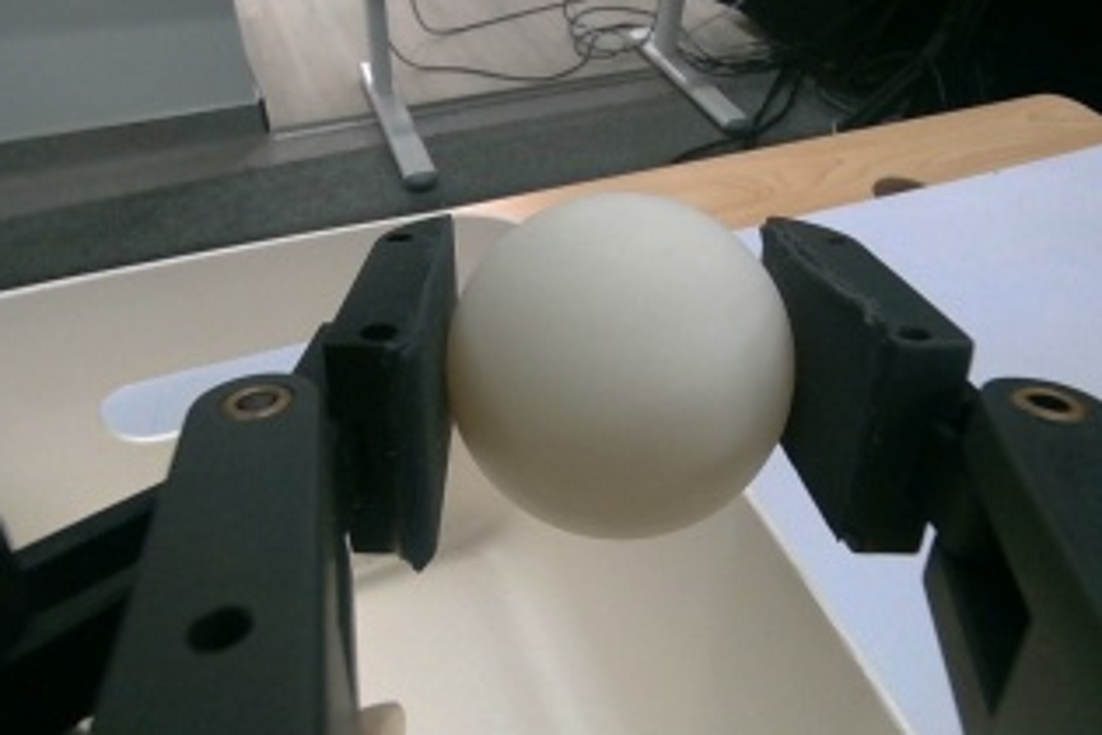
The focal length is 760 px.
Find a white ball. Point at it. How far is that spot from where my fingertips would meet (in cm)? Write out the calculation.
Where the fingertips would meet: at (592, 313), depth ≈ 10.8 cm
White ball: at (617, 358), depth ≈ 9.3 cm
Forward = object depth − fingertip depth = 9.3 − 10.8 = -1.5 cm
Right of the fingertips ≈ 0.2 cm
Down from the fingertips ≈ 0.6 cm
Total distance = √(forward² + right² + down²) = √((-1.5)² + 0.2² + 0.6²) = 1.6 cm
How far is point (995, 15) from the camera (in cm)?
146.9
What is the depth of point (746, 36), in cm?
224.4
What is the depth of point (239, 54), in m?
1.72
